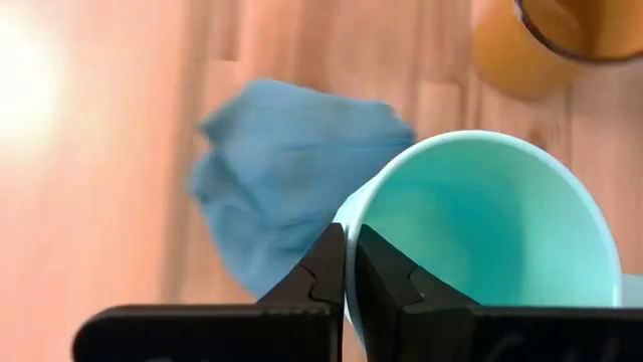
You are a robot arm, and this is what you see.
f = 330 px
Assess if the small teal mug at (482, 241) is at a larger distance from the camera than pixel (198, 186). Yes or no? No
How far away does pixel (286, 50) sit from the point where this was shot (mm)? Looks like 325 millimeters.
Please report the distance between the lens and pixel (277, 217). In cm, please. 27.3 centimeters or so.
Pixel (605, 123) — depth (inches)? Roughly 11.8 inches from the viewpoint.
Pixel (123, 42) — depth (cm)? Looks like 33.7 centimeters.
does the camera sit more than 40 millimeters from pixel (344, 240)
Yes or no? Yes
